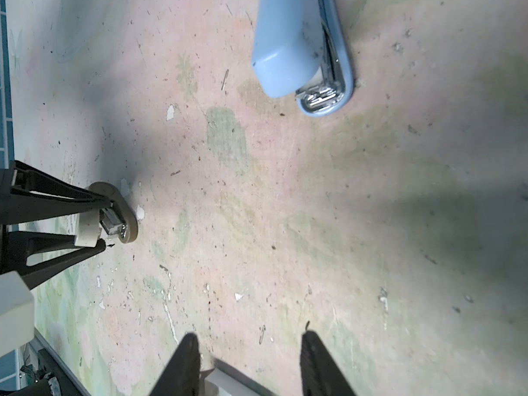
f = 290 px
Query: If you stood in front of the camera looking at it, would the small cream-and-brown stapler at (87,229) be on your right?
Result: yes
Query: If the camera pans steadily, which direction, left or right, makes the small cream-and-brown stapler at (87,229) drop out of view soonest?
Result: right
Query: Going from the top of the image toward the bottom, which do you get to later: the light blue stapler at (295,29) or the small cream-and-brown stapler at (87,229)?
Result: the small cream-and-brown stapler
